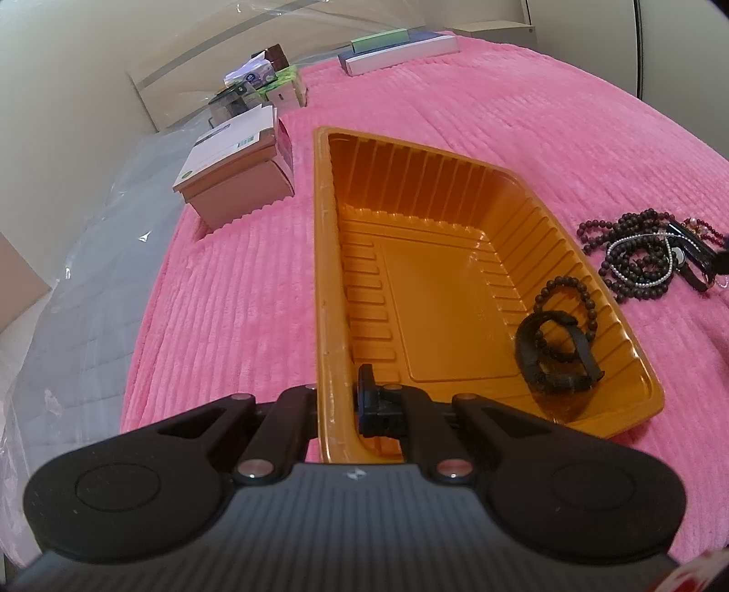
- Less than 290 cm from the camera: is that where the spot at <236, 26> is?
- yes
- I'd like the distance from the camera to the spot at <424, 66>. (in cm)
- 75.4 cm, roughly.
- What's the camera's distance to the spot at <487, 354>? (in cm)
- About 20.8 cm from the camera.
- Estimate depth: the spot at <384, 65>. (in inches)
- 32.9 in, roughly.
